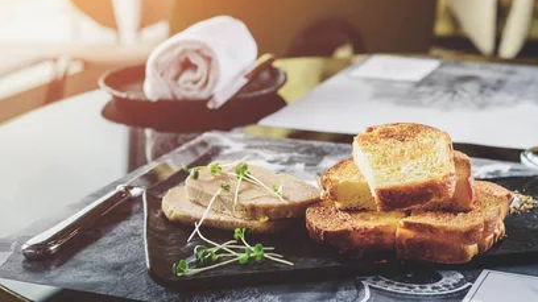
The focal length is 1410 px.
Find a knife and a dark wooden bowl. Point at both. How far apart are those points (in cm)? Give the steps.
Knife: at (114, 201), depth ≈ 83.4 cm
Dark wooden bowl: at (189, 110), depth ≈ 107.5 cm
Gap in the image plane ≈ 4.3 cm
Depth gap = 107.5 − 83.4 = 24.1 cm
Distance = √(gap in the image plane² + depth gap²) = √(4.3² + 24.1²) = 24.5 cm
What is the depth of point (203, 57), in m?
1.084
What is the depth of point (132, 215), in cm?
82.8
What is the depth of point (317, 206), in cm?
80.1
